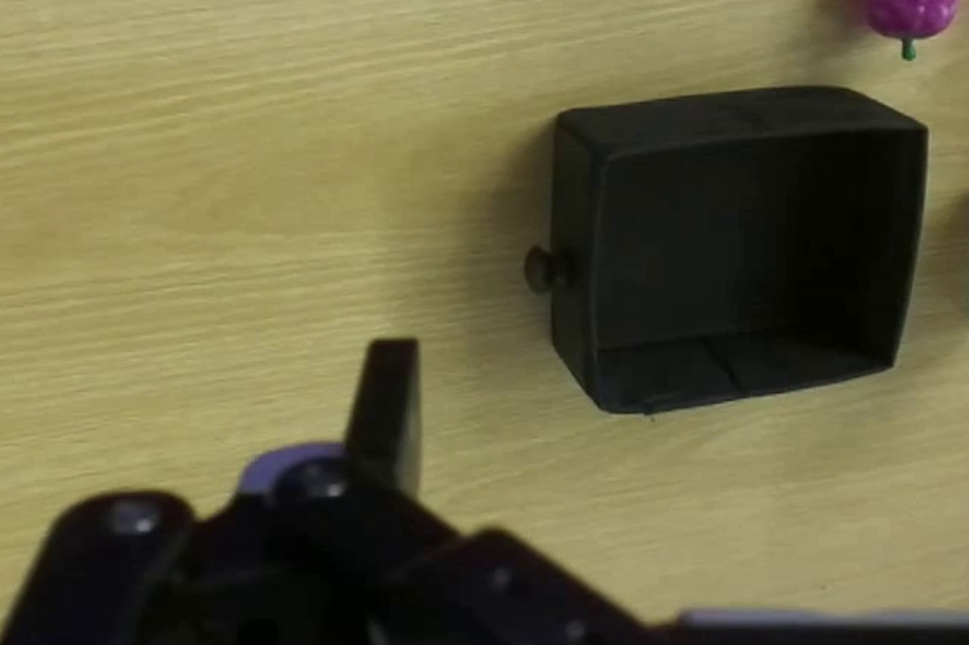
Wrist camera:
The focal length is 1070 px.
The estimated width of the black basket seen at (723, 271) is 19.9 cm.
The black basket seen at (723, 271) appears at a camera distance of 57.9 cm.
